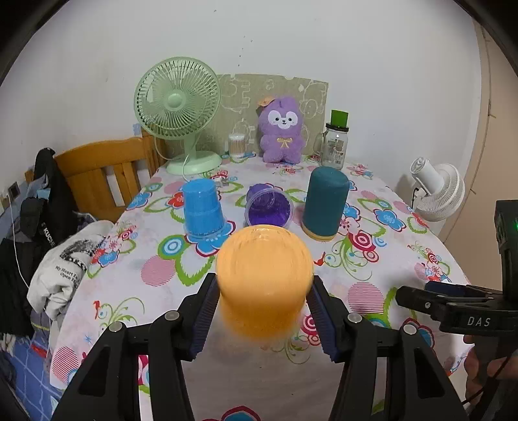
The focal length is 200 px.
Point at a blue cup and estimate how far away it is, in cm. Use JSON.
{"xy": [202, 208], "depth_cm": 29.0}
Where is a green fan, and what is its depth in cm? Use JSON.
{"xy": [178, 94], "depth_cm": 34.9}
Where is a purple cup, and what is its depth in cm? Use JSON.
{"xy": [268, 206], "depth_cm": 37.8}
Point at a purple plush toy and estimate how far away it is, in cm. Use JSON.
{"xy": [281, 119], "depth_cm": 53.7}
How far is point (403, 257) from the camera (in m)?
0.28
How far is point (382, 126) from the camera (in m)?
0.62
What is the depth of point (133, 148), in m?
0.56
